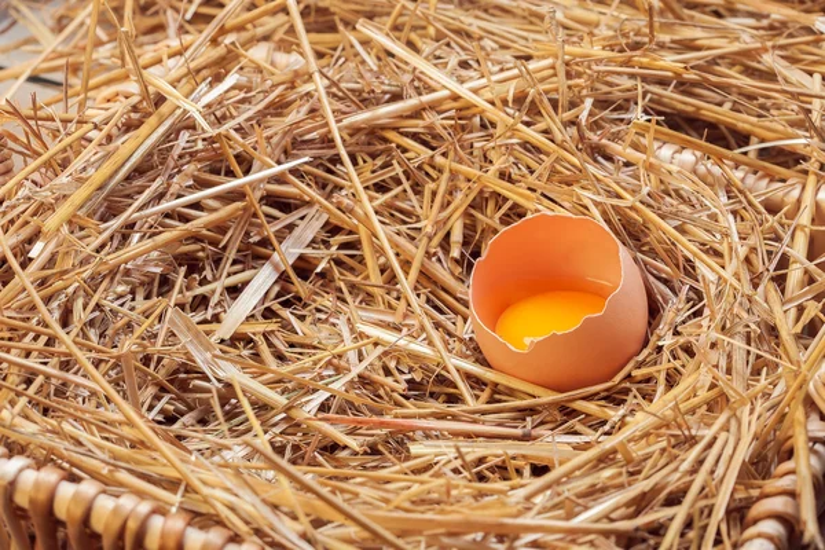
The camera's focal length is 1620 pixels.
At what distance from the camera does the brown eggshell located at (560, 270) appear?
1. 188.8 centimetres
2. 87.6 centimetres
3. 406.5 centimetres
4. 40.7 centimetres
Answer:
4
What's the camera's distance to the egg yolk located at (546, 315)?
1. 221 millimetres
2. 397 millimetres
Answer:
2
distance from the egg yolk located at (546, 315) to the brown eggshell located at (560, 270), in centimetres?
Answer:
1.6 centimetres.
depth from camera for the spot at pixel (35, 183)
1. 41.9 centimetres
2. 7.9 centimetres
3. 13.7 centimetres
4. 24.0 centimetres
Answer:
1
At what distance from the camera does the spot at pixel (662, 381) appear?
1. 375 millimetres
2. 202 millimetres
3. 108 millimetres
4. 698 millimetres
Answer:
1
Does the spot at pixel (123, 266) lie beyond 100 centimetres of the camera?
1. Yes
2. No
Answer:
2
